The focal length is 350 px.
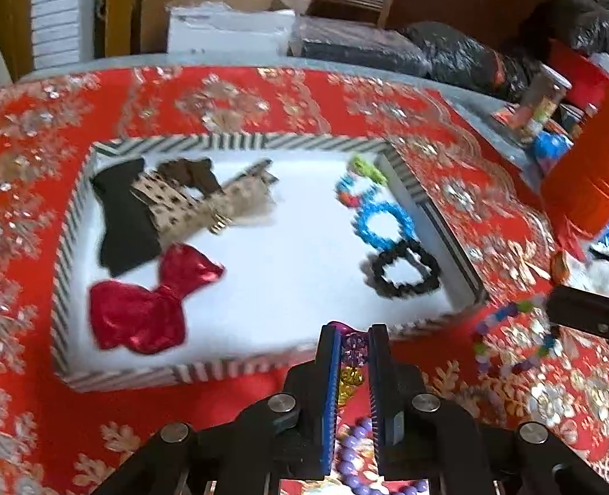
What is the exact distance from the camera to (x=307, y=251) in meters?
0.30

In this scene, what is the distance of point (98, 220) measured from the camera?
27.7 centimetres

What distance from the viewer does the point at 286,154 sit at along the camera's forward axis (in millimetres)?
369

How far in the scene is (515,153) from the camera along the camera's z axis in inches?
22.73

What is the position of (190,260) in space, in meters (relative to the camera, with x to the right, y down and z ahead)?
(-0.088, 0.010, 0.257)

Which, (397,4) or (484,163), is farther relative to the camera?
(397,4)

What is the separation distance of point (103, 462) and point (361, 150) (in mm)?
390

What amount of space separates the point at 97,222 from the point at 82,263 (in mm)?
48

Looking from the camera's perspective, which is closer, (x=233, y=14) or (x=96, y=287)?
(x=96, y=287)

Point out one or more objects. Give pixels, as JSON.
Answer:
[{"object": "beaded bracelet", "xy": [508, 335]}]

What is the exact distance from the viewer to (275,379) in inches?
8.98

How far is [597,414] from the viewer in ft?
0.77

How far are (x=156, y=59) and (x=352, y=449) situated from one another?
0.62 metres

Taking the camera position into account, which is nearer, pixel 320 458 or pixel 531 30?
pixel 320 458

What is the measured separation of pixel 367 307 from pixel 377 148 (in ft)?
0.67

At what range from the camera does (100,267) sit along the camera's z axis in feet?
0.82

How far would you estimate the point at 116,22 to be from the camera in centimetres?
78.0

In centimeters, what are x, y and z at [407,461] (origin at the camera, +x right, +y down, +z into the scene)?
(2.1, 4.8, 6.5)
